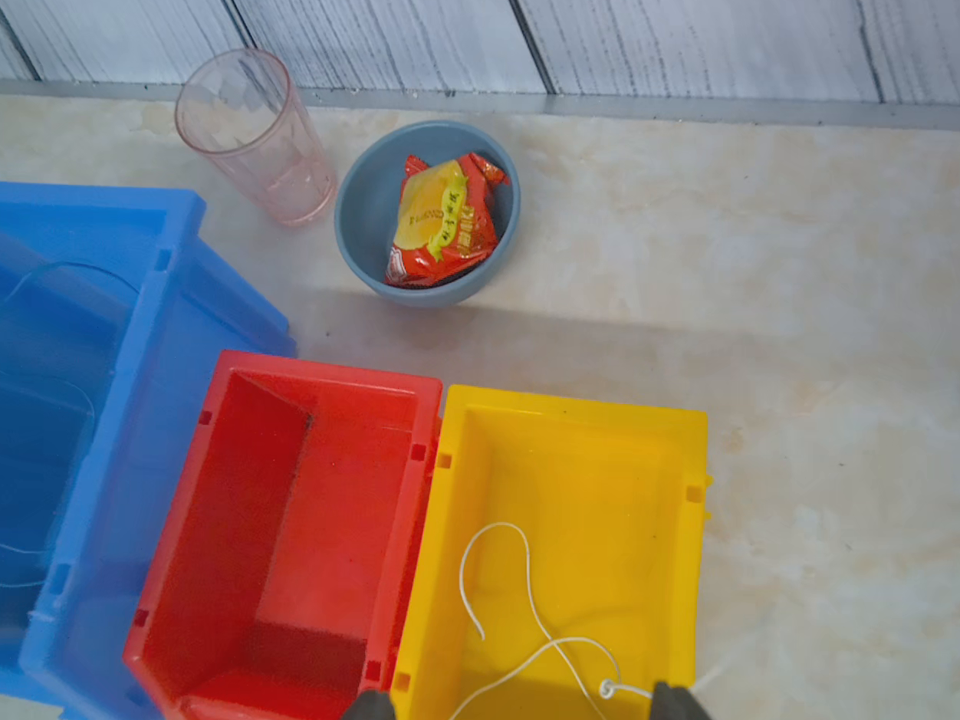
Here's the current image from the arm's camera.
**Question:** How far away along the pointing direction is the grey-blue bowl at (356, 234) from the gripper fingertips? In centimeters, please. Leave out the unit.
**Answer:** 27.4

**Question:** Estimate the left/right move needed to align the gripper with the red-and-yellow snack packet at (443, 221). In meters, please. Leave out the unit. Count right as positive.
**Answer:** -0.051

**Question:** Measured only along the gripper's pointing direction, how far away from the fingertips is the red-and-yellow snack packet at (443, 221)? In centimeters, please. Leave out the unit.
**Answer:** 25.6

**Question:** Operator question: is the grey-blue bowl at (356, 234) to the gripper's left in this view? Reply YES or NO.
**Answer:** YES

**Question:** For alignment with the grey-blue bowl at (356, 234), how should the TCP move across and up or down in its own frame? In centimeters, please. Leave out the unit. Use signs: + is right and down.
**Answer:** -10.9, -3.2

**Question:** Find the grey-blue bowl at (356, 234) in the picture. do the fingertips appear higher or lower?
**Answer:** lower

